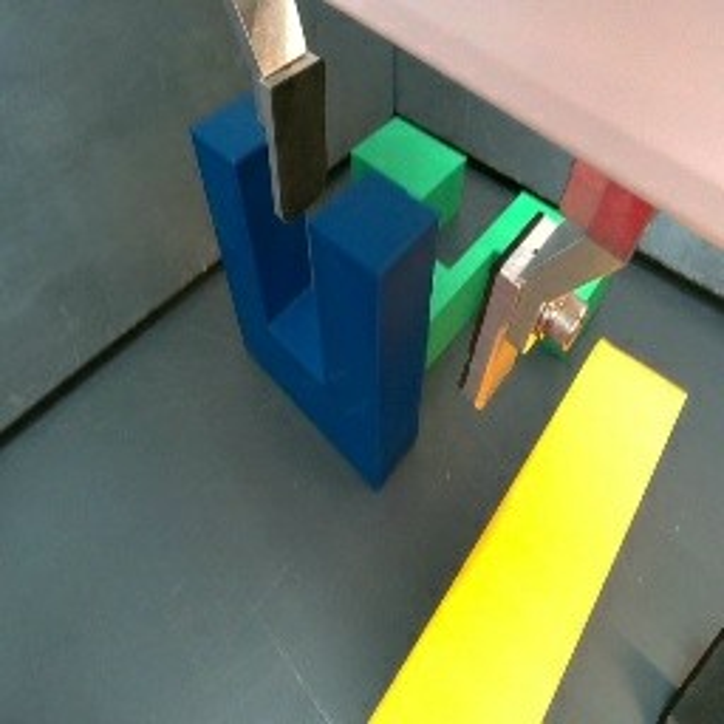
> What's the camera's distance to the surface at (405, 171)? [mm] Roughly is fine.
277 millimetres.
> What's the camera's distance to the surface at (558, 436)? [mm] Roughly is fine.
173 millimetres.
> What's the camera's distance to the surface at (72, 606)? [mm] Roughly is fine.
186 millimetres.
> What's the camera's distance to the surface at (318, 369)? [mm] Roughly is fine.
196 millimetres.
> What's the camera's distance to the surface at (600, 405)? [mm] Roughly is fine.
179 millimetres.
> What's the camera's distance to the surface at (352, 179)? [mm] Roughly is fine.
327 millimetres.
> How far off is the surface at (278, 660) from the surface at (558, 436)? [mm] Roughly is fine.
128 millimetres.
